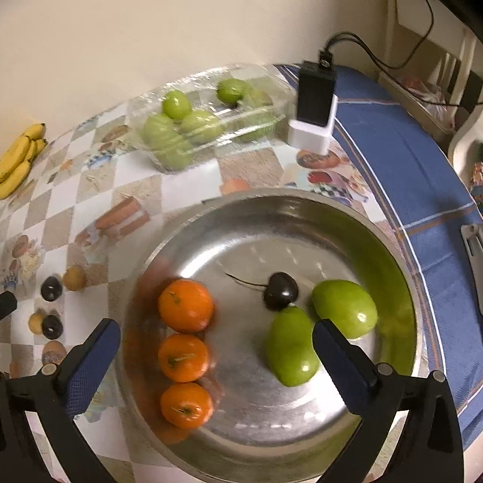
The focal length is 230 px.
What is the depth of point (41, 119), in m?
0.333
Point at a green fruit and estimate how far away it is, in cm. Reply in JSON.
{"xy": [342, 302], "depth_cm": 13.4}
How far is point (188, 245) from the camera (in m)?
0.190
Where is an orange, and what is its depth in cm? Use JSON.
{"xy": [185, 305], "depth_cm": 15.5}
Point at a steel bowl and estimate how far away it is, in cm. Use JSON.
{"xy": [266, 431], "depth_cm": 13.7}
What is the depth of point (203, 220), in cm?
18.5
